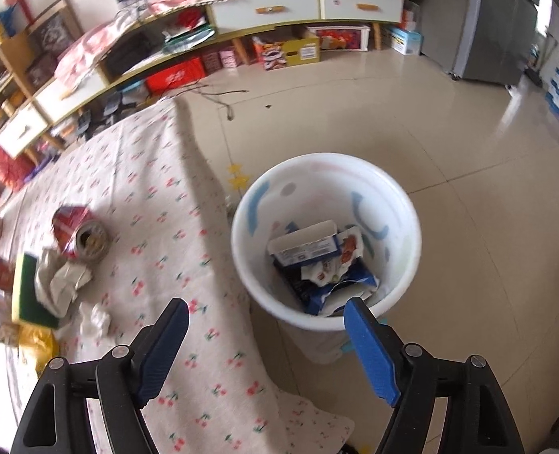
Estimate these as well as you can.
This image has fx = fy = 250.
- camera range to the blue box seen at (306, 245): 0.320m
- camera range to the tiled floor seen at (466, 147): 0.670m
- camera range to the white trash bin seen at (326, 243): 0.319m
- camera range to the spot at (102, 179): 0.282m
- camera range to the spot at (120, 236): 0.233m
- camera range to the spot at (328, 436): 0.213m
